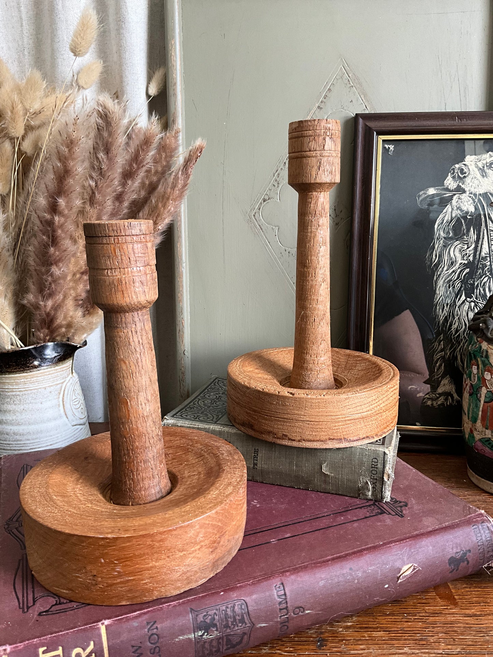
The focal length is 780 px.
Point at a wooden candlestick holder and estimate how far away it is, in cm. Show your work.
Location: (146, 474)
Edge pixels: (128, 221), (133, 602)
Size in the image = sqrt((133 - 128)**2 + (602 - 221)**2) = 381 px
Physical size ~ 20.2 cm
Depth = focal length * physical size / size in the image = 780 * 20.2 / 381 = 41.4 cm
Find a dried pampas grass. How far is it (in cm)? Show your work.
Location: (56, 230)
Edge pixels: (44, 340), (71, 109)
Size in the image = sqrt((71 - 44)**2 + (340 - 109)**2) = 233 px
Physical size ~ 16.1 cm
Depth = focal length * physical size / size in the image = 780 * 16.1 / 233 = 53.9 cm
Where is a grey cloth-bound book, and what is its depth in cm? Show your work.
Location: (292, 461)
Edge pixels: (172, 412), (391, 485)
Size in the image = sqrt((391 - 172)**2 + (485 - 412)**2) = 231 px
Physical size ~ 15.0 cm
Depth = focal length * physical size / size in the image = 780 * 15.0 / 231 = 50.6 cm
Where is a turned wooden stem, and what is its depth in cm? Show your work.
Location: (129, 355)
Edge pixels: (117, 221), (141, 503)
Size in the image = sqrt((141 - 117)**2 + (503 - 221)**2) = 283 px
Physical size ~ 15.2 cm
Depth = focal length * physical size / size in the image = 780 * 15.2 / 283 = 41.9 cm
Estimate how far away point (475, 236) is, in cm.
59.6
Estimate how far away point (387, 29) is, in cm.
58.6
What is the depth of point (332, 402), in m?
0.476
